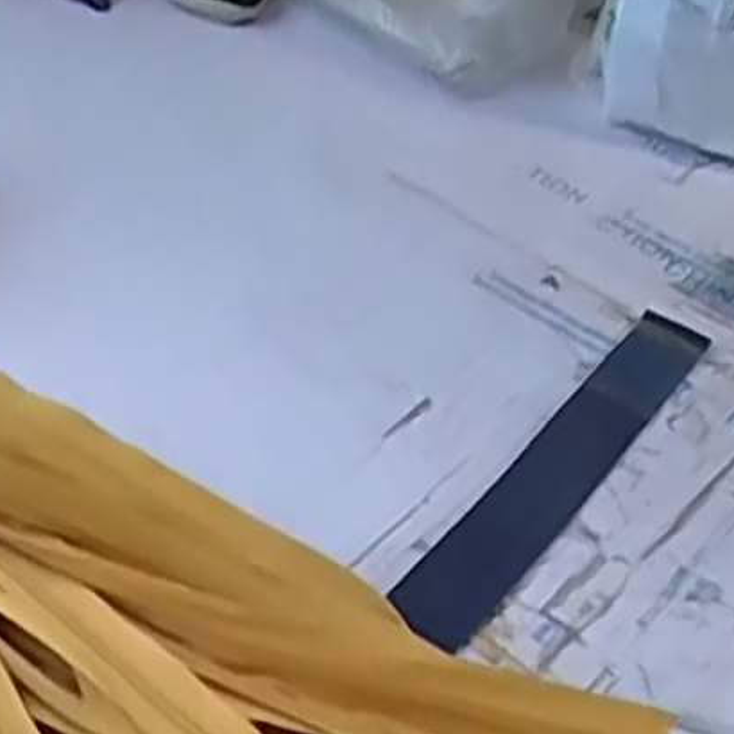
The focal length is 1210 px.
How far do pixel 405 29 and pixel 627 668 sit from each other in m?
0.455

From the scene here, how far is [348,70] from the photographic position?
783mm

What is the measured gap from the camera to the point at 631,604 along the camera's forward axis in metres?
0.531

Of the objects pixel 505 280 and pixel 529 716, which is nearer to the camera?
pixel 529 716

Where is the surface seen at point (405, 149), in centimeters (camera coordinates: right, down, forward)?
(2.3, -13.3, 74.2)

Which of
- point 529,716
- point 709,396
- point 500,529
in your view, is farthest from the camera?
point 709,396

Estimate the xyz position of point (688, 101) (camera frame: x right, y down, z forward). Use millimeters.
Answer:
(193, -160, 743)

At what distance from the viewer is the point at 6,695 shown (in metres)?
0.438

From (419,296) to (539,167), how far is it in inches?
5.41

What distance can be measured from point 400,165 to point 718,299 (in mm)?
201

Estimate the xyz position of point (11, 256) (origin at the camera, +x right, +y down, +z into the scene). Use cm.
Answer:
(-21.8, -6.8, 72.9)

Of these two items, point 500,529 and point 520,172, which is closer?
point 500,529

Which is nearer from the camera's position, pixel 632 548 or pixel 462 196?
pixel 632 548

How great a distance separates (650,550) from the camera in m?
0.550

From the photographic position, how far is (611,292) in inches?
26.42

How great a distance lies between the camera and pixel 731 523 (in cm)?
56.5

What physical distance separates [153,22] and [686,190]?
37.2 cm

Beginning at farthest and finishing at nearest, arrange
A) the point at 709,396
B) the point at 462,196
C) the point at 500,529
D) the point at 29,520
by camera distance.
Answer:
1. the point at 462,196
2. the point at 709,396
3. the point at 500,529
4. the point at 29,520

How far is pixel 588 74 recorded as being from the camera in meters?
0.758

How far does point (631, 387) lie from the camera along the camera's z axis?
0.607m

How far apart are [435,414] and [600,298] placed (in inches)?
5.00

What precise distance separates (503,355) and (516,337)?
16mm

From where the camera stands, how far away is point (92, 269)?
712 millimetres
